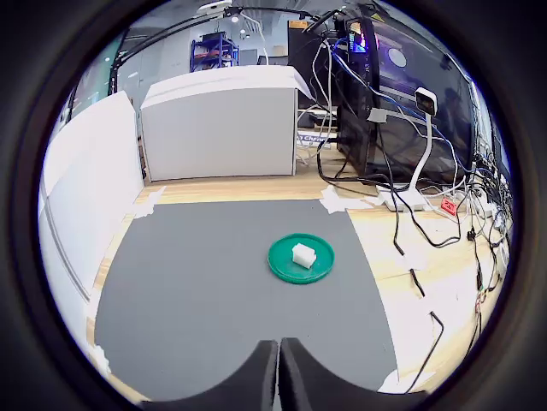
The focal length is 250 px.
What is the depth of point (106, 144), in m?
0.29
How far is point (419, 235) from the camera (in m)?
0.34
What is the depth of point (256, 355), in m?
0.06
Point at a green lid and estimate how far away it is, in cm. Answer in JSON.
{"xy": [317, 269], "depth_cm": 29.5}
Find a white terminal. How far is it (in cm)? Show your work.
Position in the image: (302, 254)
Edge pixels: (292, 250), (314, 261)
Apparent size = sqrt((314 - 292)^2 + (261 - 250)^2) = 25 px
Actual size: about 3.1 cm
Distance from the camera = focal length * actual size / apparent size = 250 * 3.1 / 25 = 31.0 cm
